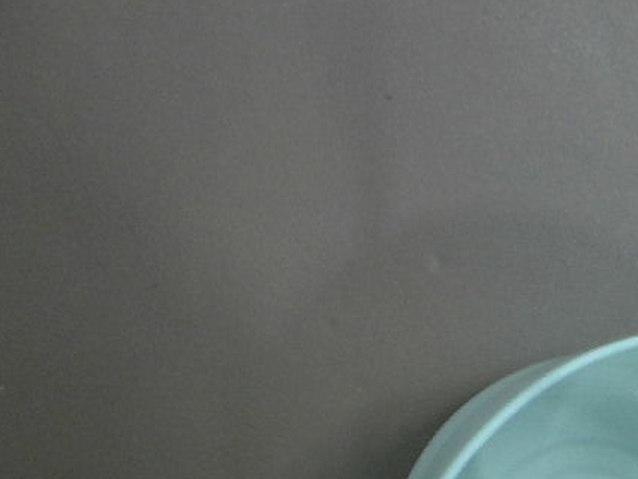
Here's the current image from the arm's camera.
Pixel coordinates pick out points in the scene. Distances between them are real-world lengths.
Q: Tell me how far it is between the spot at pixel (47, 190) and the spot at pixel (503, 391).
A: ~108 millimetres
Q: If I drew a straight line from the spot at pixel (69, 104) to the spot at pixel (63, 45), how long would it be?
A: ~13 millimetres
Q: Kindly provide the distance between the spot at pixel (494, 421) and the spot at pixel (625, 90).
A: ~85 millimetres
